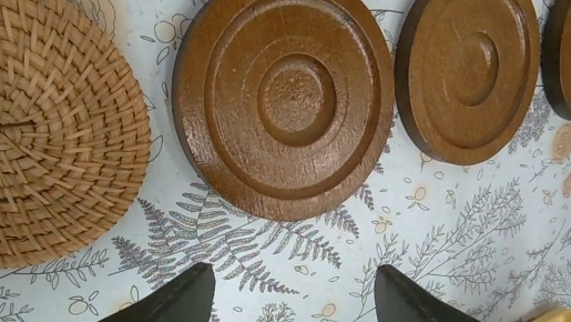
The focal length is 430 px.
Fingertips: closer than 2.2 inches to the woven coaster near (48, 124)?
No.
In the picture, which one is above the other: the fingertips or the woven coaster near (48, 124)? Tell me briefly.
The woven coaster near (48, 124) appears above the fingertips in the picture.
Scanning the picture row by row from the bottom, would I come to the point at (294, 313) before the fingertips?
Yes.
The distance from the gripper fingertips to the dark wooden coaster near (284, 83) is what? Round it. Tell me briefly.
The dark wooden coaster near (284, 83) sits 4 inches from the gripper's fingertips.
